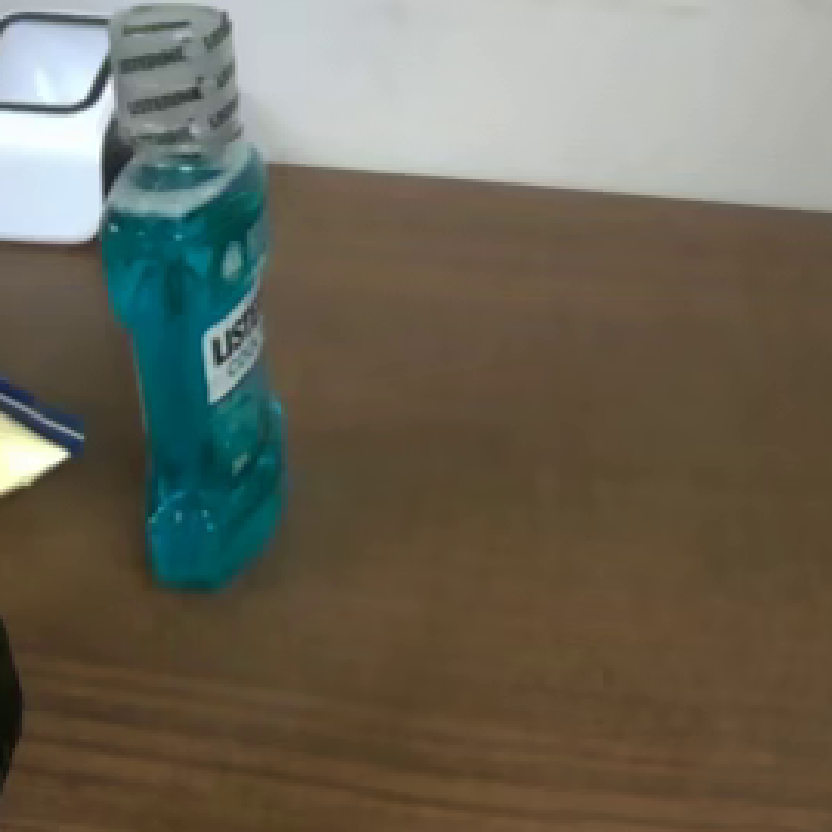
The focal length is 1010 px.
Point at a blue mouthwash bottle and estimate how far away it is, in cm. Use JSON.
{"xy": [184, 239], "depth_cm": 26.6}
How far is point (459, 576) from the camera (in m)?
0.34
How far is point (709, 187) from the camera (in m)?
0.64
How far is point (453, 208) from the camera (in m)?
0.60
